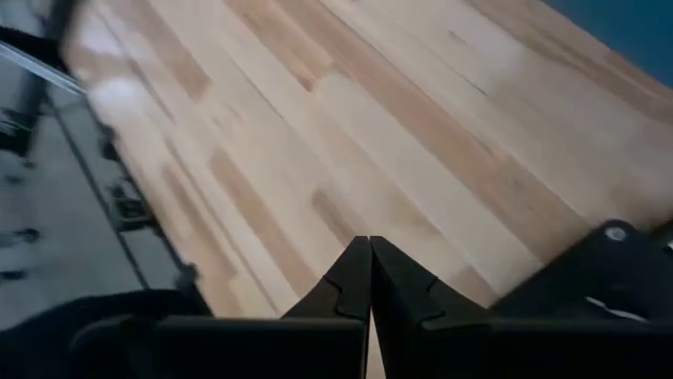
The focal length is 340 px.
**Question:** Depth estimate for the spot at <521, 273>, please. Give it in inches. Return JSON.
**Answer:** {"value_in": 10.9}

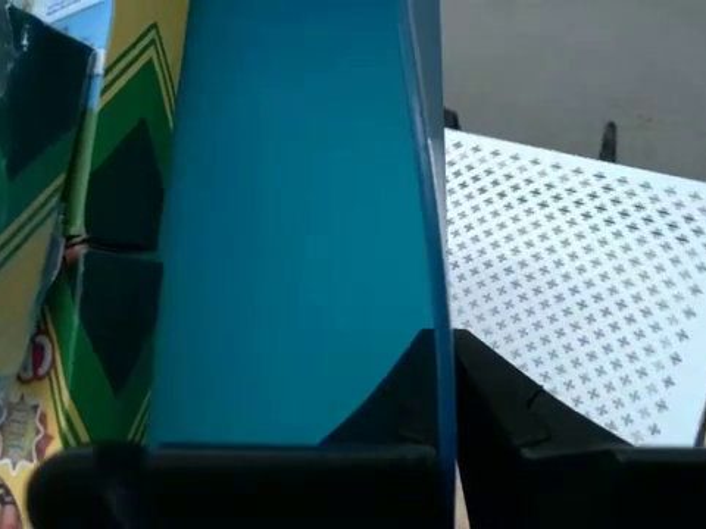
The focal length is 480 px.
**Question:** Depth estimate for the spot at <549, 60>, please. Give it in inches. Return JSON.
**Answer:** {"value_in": 52.2}

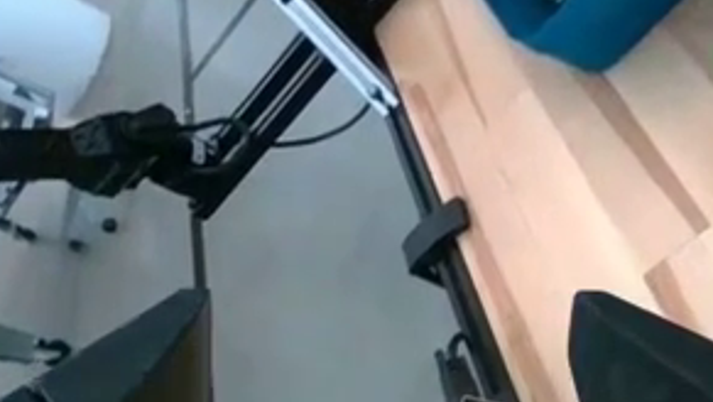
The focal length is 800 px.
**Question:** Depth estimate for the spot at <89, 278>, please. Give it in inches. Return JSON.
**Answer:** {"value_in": 140.6}

